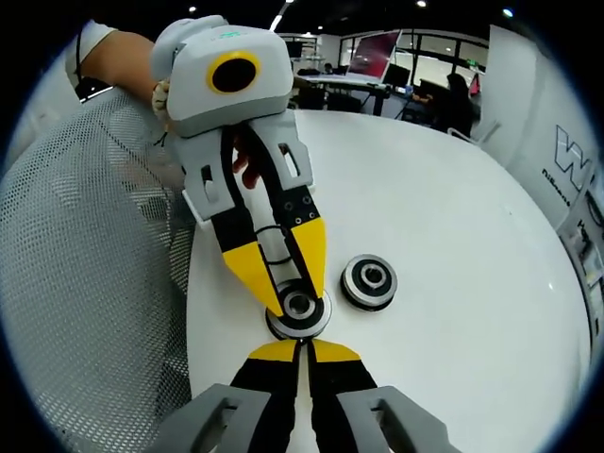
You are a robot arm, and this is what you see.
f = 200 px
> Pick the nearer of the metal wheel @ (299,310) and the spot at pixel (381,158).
That would be the metal wheel @ (299,310).
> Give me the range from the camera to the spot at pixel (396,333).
About 13 cm from the camera.
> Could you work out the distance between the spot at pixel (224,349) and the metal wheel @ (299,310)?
I get 6 cm.
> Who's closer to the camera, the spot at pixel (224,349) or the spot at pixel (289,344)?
The spot at pixel (289,344), I think.
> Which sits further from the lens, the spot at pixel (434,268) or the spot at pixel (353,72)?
That's the spot at pixel (353,72).
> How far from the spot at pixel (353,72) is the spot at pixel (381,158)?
Estimated: 63 cm.
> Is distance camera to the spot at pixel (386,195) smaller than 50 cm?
yes
